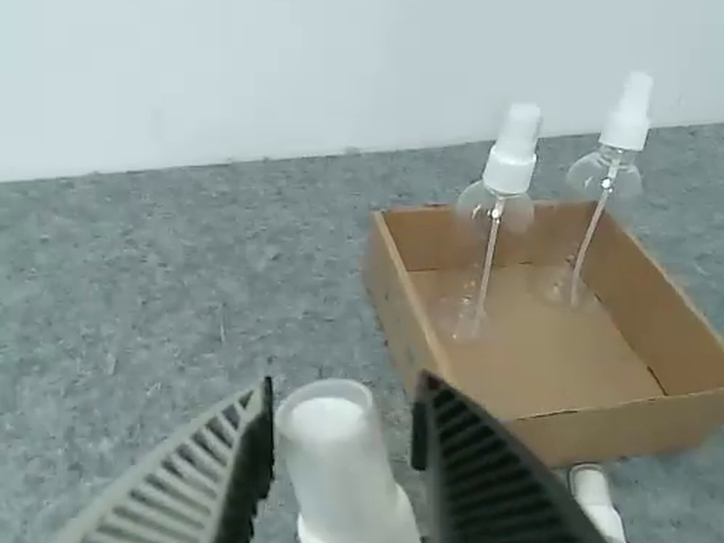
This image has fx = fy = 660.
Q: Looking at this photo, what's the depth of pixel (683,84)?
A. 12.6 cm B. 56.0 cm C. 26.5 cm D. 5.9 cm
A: B
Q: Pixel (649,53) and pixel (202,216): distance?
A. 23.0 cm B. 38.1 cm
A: B
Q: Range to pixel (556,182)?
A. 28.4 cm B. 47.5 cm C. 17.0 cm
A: B
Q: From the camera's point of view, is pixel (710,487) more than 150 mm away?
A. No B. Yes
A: B
